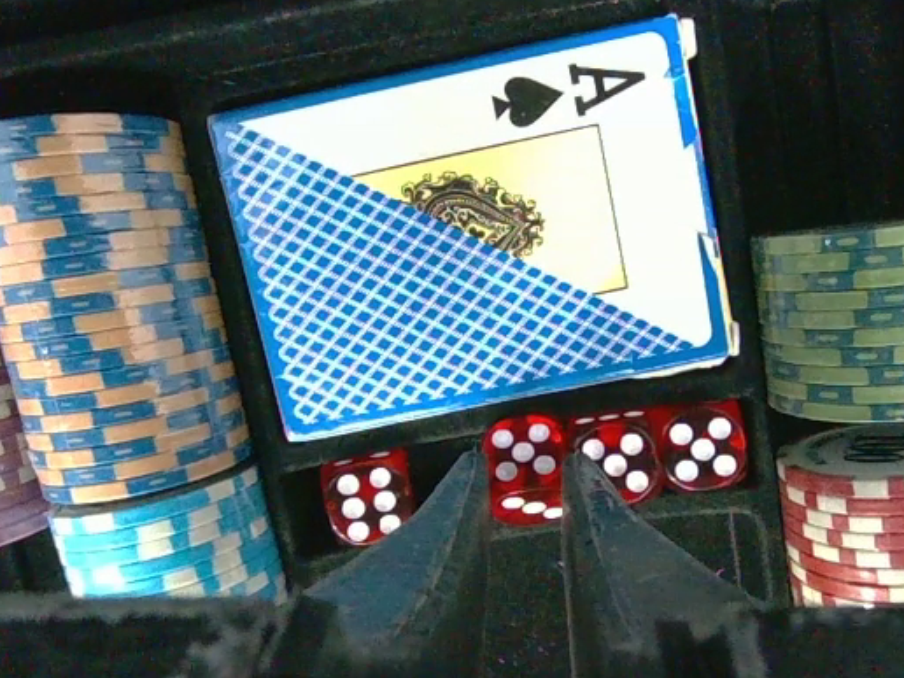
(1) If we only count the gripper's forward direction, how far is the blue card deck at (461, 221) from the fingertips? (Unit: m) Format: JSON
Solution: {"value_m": 0.033}
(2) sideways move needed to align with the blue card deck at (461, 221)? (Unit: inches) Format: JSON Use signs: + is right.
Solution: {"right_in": -0.5}
